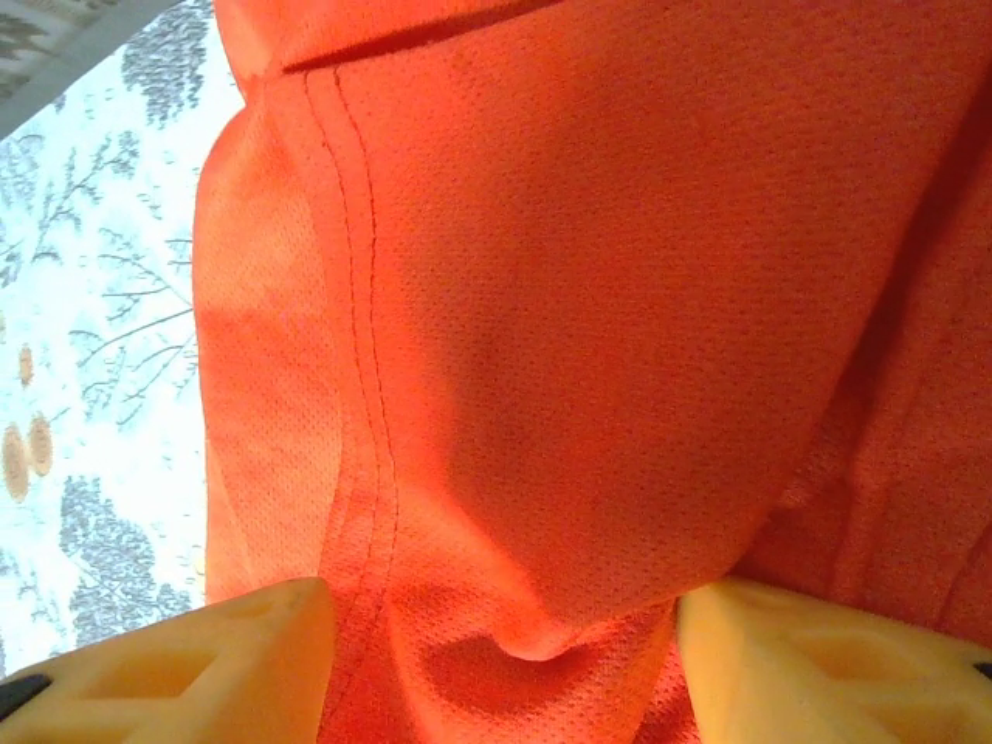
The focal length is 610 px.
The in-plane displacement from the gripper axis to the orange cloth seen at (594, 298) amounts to 1.2 centimeters to the right and 4.5 centimeters up.
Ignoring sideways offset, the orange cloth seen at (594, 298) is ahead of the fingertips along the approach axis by 1.1 centimeters.
